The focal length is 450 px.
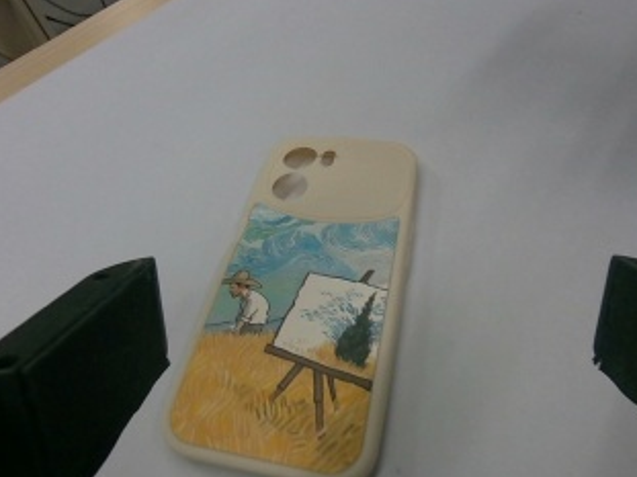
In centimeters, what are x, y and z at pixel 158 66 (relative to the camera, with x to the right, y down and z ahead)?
(-11.9, -12.9, 34.0)

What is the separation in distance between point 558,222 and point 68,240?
25.1 centimetres

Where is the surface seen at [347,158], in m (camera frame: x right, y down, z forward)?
(0.016, -0.043, 0.240)

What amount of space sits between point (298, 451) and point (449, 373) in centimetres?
6.5

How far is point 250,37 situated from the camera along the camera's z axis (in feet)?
1.15

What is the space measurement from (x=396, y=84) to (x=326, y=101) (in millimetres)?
48

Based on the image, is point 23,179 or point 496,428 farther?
point 23,179

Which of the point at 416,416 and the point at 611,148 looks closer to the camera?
the point at 416,416

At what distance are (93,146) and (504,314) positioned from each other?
26.2 centimetres

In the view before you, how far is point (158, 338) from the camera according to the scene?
0.08m

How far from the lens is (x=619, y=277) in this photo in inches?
2.83

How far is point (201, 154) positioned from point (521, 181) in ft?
0.60

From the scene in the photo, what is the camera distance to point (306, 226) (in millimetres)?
213

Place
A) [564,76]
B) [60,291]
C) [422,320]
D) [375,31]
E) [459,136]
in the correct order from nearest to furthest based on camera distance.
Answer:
[422,320], [60,291], [459,136], [564,76], [375,31]

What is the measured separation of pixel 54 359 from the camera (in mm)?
62

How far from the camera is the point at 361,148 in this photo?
0.24m

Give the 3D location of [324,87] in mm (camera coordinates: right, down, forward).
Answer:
(5, -102, 299)

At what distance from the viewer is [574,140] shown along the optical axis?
0.24m

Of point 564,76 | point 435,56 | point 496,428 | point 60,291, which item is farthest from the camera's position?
point 435,56

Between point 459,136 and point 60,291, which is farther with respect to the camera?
point 459,136

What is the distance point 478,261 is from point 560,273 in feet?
0.12

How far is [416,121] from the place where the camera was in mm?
266

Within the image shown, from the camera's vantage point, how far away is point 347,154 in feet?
0.79
